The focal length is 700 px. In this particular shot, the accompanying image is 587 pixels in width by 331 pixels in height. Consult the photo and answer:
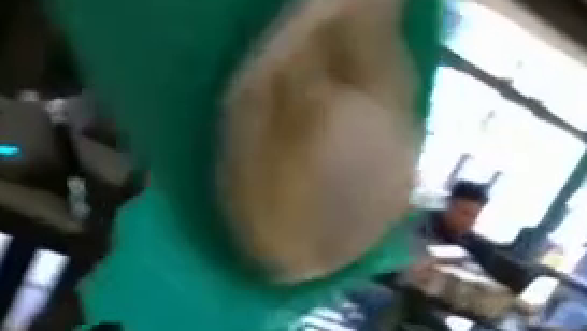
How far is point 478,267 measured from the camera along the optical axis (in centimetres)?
272.1

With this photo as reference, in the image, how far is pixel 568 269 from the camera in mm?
4284

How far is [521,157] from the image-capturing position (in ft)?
13.274

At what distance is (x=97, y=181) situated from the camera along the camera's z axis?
86.6 centimetres

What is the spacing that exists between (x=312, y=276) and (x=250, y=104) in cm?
1.5

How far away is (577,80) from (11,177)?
363.3 centimetres

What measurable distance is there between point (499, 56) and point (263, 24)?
397.2 cm

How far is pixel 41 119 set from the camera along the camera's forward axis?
3.893 ft

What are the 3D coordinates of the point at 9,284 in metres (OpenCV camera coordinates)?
(-0.499, 0.208, 1.158)

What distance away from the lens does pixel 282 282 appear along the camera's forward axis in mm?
55

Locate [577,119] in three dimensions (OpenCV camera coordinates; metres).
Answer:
(1.514, -0.236, 4.045)

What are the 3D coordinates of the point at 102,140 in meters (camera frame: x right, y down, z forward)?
(-0.271, -0.035, 0.965)

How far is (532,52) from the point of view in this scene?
386.8 centimetres

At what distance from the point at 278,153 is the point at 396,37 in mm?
12

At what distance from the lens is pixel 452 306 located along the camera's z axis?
2442mm

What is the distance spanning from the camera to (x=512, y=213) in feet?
13.560

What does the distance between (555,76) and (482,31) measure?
49.6 centimetres
